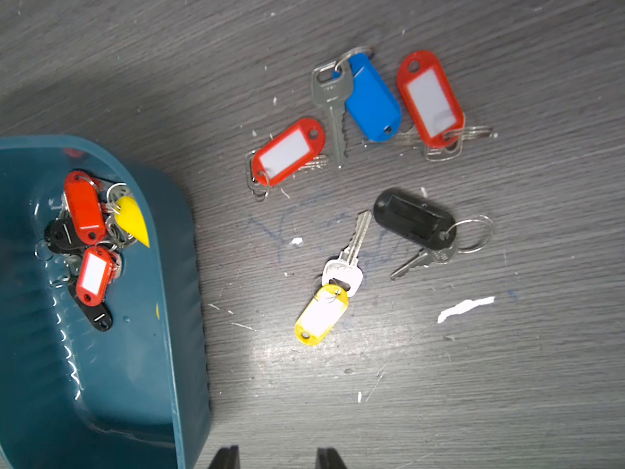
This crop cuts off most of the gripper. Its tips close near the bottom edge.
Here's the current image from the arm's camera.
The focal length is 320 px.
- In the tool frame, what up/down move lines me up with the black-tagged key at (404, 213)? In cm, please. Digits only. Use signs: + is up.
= +3.7
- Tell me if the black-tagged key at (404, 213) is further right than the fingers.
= Yes
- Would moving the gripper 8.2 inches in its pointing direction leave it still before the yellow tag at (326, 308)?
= No
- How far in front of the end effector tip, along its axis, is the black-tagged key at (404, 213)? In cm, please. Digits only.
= 12.4
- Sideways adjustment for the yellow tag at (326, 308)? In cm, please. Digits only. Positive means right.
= +2.5
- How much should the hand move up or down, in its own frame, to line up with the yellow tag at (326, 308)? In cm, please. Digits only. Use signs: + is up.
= -2.3
